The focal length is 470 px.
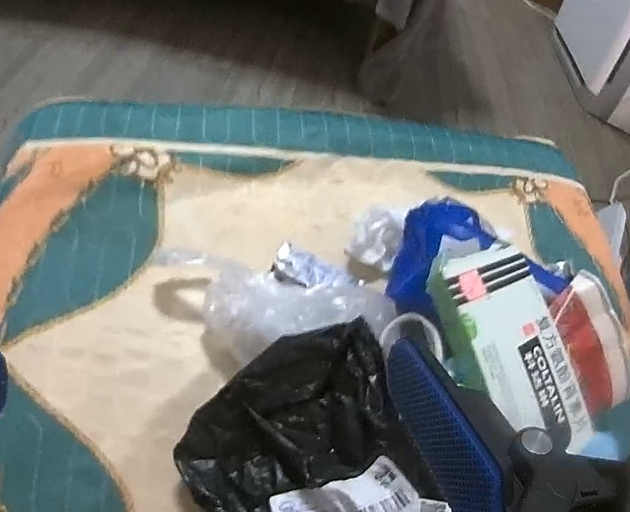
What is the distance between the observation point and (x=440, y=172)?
0.374 meters

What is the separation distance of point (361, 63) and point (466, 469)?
0.873 metres

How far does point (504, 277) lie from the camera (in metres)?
0.245

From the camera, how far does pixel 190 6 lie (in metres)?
0.844

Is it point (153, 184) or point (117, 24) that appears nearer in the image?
point (153, 184)

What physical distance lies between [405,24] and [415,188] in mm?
474

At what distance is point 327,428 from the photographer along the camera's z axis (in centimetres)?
20.6

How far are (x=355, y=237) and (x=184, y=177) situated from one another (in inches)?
4.89

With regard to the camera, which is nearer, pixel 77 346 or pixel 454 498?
pixel 454 498

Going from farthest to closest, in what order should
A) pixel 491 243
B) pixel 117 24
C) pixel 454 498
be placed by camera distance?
pixel 117 24 → pixel 491 243 → pixel 454 498

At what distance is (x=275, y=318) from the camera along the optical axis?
239 mm

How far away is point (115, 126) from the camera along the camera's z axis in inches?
12.45

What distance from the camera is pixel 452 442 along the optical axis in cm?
8.5

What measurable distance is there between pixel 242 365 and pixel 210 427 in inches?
1.80

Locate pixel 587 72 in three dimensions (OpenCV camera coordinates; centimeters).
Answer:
(72.3, -42.4, 98.6)

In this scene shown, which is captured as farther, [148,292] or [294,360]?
[148,292]

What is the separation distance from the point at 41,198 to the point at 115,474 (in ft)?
0.615

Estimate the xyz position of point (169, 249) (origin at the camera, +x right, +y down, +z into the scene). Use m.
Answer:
(-0.092, -0.004, 0.288)

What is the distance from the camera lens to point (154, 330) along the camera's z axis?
0.258m

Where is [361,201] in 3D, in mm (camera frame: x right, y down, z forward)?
(35, -39, 345)

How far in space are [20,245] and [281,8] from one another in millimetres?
846

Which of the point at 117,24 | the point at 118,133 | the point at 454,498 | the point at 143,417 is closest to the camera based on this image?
the point at 454,498

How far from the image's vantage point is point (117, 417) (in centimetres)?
22.6
